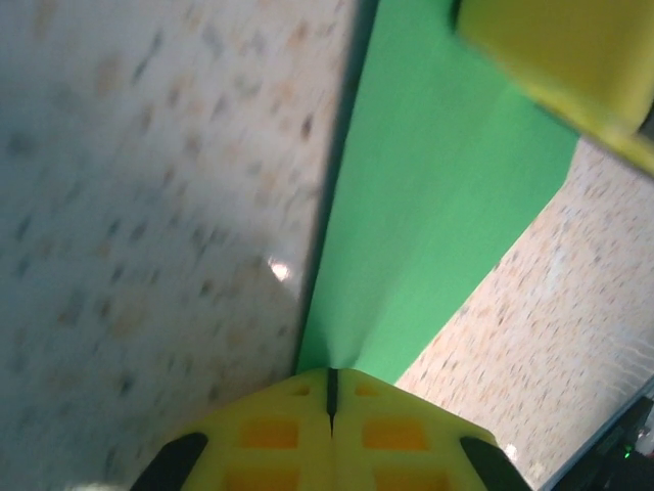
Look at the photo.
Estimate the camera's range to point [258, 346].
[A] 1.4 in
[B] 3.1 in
B
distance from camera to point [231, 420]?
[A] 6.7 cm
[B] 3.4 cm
A
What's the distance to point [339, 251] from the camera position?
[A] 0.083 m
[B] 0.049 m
A
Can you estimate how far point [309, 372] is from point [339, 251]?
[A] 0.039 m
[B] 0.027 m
B
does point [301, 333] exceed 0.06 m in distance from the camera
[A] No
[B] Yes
B
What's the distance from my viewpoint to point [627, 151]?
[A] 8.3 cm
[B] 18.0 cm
A
